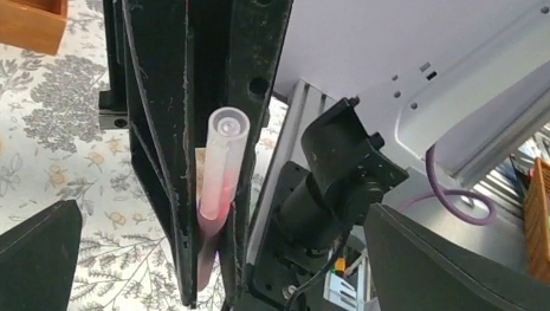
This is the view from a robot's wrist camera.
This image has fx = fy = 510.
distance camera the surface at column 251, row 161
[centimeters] 18.9 centimeters
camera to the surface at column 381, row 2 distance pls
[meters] 0.708 meters
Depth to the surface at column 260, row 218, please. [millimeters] 515 millimeters
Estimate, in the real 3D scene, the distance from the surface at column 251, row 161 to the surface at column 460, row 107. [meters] 0.274 meters
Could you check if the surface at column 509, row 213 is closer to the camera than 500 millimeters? no
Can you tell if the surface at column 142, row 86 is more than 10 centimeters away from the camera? yes
